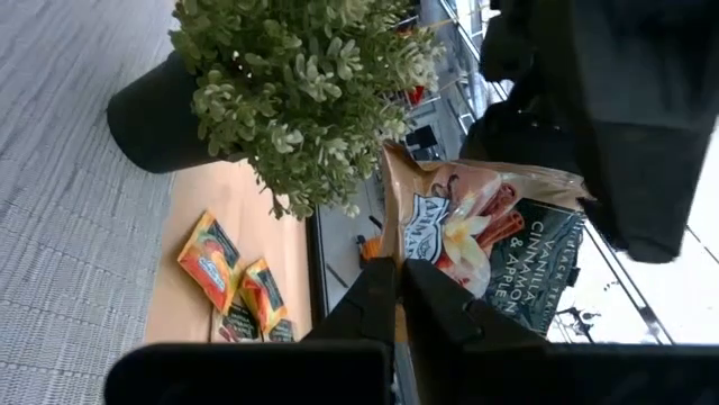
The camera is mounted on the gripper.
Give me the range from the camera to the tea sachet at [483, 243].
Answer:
Relative to the camera, the tea sachet at [483, 243] sits at a depth of 11.9 cm.
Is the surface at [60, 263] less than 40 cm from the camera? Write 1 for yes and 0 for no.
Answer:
1
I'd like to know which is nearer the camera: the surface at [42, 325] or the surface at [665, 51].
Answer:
Depth-wise, of the surface at [42, 325] and the surface at [665, 51], the nearer is the surface at [665, 51].
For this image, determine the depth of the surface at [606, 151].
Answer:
The camera depth at the surface at [606, 151] is 9.2 cm.
